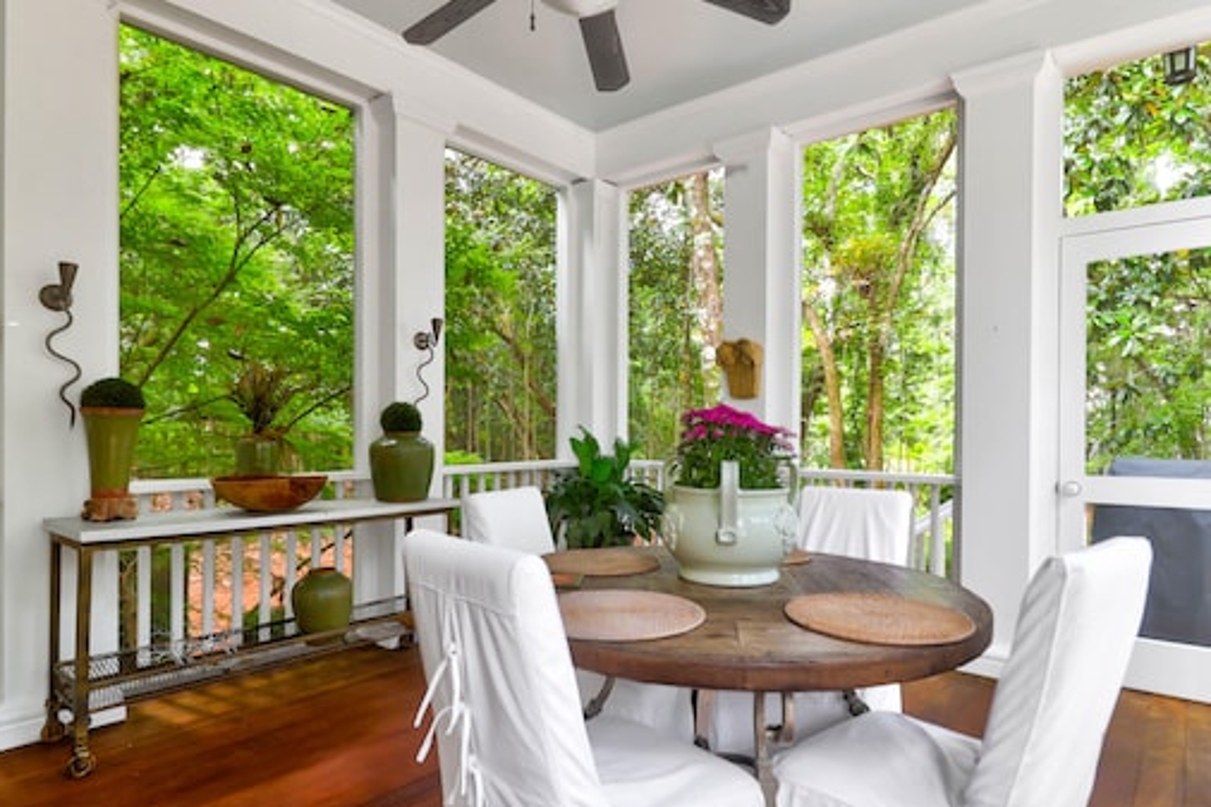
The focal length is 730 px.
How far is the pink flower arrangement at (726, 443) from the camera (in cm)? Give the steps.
Endpoints: (675, 447), (794, 447)
Real size: about 27.7 cm
Size in pixels = 794 - 675 = 119 px
Depth = focal length * real size / size in pixels = 730 * 27.7 / 119 = 169.9 cm
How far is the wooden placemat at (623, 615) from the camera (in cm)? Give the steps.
Endpoints: (560, 615), (706, 615)
Real size: about 29.5 cm
Size in pixels = 706 - 560 = 146 px
Depth = focal length * real size / size in pixels = 730 * 29.5 / 146 = 147.5 cm
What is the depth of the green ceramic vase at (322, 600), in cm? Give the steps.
Endpoints: (323, 566), (323, 633)
Real size: about 27.1 cm
Size in pixels = 633 - 566 = 67 px
Depth = focal length * real size / size in pixels = 730 * 27.1 / 67 = 295.3 cm
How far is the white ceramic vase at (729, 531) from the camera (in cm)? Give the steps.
Endpoints: (661, 523), (797, 523)
Real size: about 31.7 cm
Size in pixels = 797 - 661 = 136 px
Depth = focal length * real size / size in pixels = 730 * 31.7 / 136 = 170.2 cm
